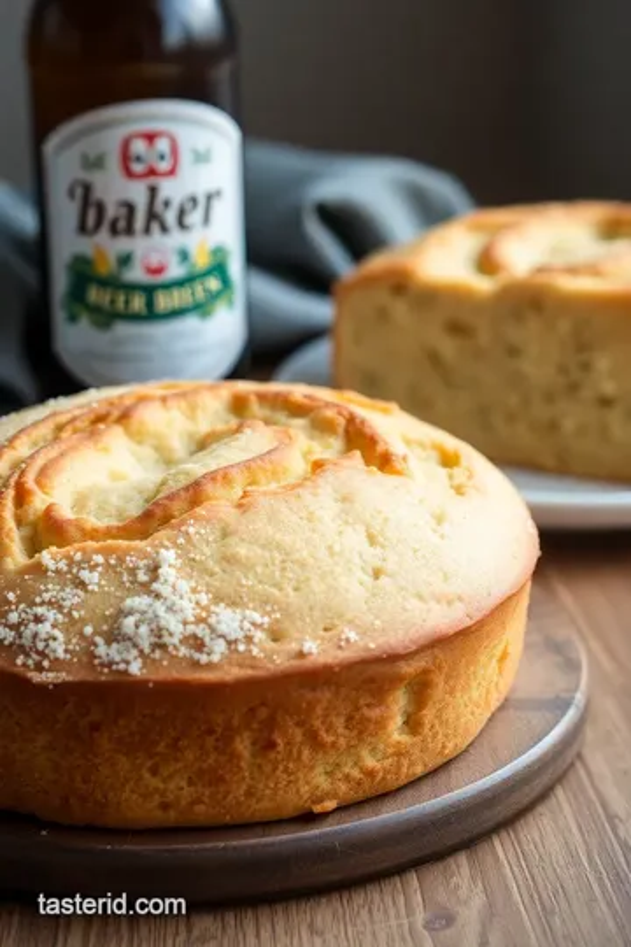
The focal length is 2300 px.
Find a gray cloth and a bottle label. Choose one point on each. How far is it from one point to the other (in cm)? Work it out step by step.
Gray cloth: pixel (328, 227), depth ≈ 80.5 cm
Bottle label: pixel (146, 244), depth ≈ 67.3 cm
Gap in the image plane ≈ 5.7 cm
Depth gap = 80.5 - 67.3 = 13.2 cm
Distance = sqrt(gap in the image plane^2 + depth gap^2) = sqrt(5.7^2 + 13.2^2) = 14.4 cm
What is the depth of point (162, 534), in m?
0.501
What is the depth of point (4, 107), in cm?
93.5
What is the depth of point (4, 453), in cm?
53.0
